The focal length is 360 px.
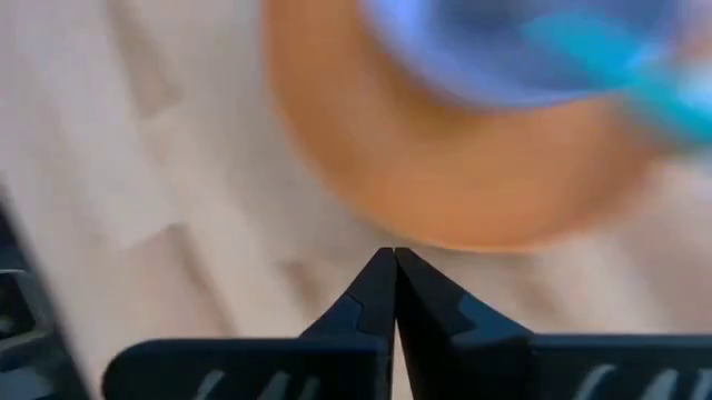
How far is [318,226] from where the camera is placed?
21.9 cm

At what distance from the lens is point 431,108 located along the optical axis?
0.22m

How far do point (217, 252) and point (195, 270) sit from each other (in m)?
0.02

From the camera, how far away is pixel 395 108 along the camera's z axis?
8.78 inches

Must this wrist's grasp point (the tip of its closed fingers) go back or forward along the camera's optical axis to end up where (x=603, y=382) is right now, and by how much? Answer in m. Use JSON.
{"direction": "back", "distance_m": 0.073}

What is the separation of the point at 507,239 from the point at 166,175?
0.21 metres

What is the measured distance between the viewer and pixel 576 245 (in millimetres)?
209

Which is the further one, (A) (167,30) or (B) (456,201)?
(A) (167,30)

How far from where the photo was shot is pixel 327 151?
0.22m

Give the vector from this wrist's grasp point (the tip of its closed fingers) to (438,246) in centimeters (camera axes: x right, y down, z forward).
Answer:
(3.4, 0.8, 10.1)

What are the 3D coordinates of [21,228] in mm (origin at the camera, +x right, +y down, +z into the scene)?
(-216, 17, 227)

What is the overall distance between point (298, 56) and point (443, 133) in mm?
104

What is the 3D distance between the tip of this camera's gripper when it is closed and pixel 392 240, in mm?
107

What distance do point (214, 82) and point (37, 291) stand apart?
163 millimetres

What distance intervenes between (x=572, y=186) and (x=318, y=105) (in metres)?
0.16

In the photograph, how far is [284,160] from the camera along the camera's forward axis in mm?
224

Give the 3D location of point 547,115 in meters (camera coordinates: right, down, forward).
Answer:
(0.112, -0.052, 0.217)

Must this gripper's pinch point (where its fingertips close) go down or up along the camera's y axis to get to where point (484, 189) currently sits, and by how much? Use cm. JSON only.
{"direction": "up", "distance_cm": 2.5}

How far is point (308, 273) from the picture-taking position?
216 millimetres

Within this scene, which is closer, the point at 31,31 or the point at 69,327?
the point at 69,327

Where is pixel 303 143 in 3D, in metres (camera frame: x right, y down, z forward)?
(-0.037, -0.036, 0.224)

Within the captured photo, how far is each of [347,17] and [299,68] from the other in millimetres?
45

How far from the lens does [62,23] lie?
0.797 feet

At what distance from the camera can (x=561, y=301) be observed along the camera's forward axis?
0.21m
